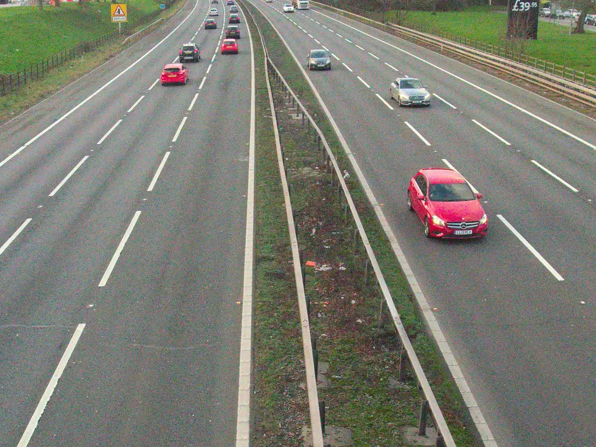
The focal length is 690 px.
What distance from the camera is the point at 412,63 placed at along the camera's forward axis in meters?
51.8

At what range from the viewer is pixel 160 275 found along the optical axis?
649 inches

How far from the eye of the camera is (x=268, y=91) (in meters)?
41.2

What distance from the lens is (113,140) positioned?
3011 cm

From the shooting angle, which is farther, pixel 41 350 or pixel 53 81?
pixel 53 81

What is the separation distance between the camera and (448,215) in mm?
18570

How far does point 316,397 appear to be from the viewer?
10.6 m

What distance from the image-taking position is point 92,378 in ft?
39.9

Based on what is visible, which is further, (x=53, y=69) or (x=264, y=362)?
(x=53, y=69)

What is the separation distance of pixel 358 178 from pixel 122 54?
139 ft

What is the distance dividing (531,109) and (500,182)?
45.2ft

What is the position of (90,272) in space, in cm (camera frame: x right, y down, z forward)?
(-503, 118, 1671)

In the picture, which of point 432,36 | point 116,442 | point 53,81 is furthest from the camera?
point 432,36

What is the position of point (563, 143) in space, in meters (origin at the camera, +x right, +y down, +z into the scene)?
(10.95, -3.32, 28.93)

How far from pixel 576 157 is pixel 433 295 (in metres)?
14.1

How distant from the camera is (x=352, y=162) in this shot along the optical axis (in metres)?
25.9

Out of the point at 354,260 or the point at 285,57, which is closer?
the point at 354,260

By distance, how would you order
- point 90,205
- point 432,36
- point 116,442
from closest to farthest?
point 116,442 < point 90,205 < point 432,36

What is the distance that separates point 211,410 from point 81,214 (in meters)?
11.4

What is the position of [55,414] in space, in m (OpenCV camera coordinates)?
(-3.92, 3.10, 11.13)

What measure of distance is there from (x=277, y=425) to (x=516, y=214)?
1237 cm

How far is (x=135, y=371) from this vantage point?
40.7 ft

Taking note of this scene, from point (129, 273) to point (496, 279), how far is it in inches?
342
